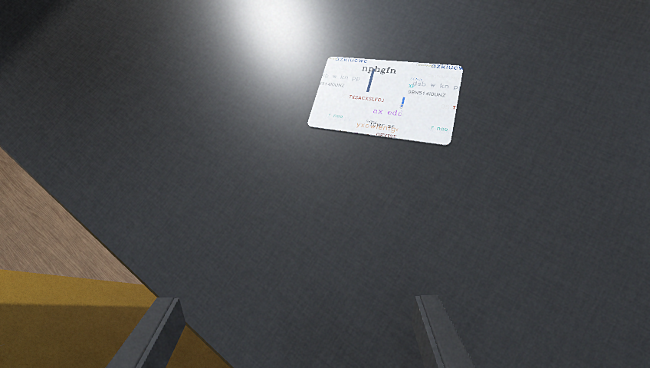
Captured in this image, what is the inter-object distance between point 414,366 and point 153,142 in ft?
0.694

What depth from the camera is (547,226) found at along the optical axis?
16.2 centimetres

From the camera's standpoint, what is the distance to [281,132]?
214 millimetres

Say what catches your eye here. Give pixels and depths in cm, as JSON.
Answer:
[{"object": "card", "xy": [388, 99], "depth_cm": 20.5}]

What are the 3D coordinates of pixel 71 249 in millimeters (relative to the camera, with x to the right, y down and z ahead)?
(-1026, 266, 1360)

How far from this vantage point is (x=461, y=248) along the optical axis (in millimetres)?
167

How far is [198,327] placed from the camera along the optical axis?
18.1 cm

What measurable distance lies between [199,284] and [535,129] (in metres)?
0.203

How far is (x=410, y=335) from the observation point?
159 millimetres

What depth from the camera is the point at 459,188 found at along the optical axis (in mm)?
178

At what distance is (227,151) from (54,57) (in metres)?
0.207

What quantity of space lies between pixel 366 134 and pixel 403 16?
92 mm

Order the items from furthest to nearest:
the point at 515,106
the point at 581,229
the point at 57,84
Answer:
the point at 57,84
the point at 515,106
the point at 581,229

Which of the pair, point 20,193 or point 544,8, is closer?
point 544,8

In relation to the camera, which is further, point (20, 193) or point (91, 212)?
point (20, 193)

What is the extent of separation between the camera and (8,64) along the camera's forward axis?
0.303 meters

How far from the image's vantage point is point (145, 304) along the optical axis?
100.0 cm

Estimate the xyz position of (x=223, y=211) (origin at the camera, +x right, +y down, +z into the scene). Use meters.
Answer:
(-0.061, 0.017, 0.203)
